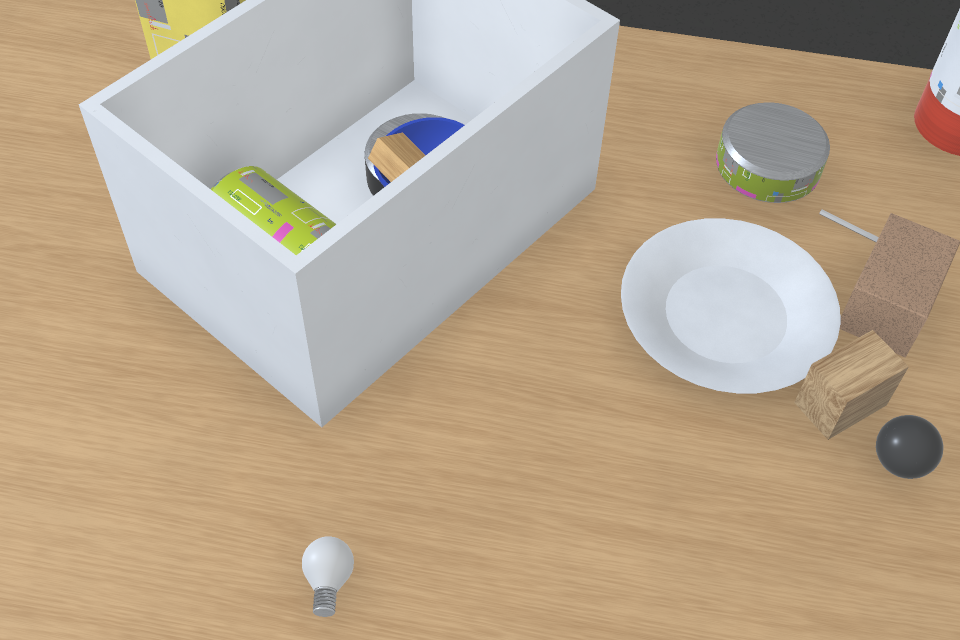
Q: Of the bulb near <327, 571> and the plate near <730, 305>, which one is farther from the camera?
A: Farther: the plate
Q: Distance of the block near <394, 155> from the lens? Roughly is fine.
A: Its depth is about 842 millimetres.
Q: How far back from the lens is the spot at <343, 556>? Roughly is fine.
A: 714 millimetres.
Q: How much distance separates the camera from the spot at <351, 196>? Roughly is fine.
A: About 920 millimetres.
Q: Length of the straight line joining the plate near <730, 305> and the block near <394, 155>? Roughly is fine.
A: The distance is about 270 millimetres.
